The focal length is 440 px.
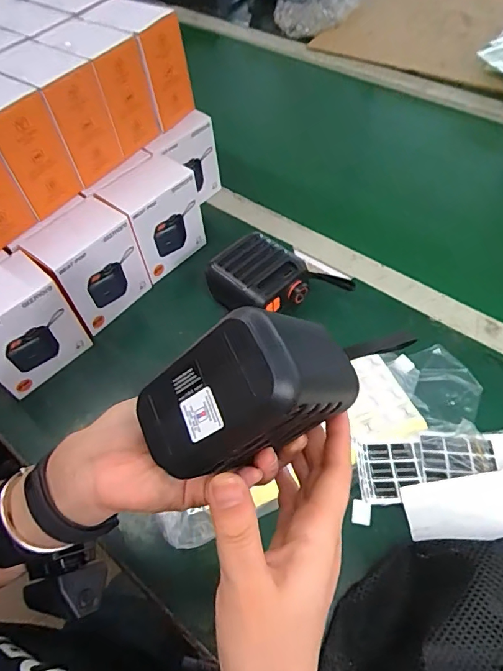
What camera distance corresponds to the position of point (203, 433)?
0.20m

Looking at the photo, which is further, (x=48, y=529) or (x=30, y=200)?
(x=30, y=200)

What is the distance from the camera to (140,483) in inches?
9.74

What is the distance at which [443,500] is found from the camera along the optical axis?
0.38 meters

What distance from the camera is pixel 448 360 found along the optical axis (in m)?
0.47

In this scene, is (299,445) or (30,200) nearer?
(299,445)

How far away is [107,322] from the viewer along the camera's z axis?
1.731 ft

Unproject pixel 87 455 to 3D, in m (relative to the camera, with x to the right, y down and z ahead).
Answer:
(-0.093, 0.068, 0.251)

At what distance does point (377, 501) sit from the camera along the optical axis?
0.39 meters

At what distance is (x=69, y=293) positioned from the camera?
1.498ft

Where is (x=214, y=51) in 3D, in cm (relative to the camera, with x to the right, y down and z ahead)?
(-8.1, -62.1, 96.9)

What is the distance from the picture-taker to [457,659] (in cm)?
28.8

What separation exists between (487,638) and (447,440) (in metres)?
0.16

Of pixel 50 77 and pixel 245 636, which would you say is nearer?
pixel 245 636

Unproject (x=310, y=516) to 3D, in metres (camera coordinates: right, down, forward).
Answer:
(0.028, 0.087, 0.213)

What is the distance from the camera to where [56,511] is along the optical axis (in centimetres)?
25.8

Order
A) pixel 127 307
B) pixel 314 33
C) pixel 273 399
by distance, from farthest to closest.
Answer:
pixel 314 33 → pixel 127 307 → pixel 273 399

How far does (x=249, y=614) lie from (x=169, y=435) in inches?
3.23

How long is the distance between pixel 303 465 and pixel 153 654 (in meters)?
0.37

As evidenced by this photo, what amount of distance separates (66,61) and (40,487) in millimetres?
398

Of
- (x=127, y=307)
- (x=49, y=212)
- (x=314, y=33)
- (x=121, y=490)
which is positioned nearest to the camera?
(x=121, y=490)

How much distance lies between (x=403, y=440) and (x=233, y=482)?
28.2cm

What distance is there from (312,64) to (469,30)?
32.2 centimetres
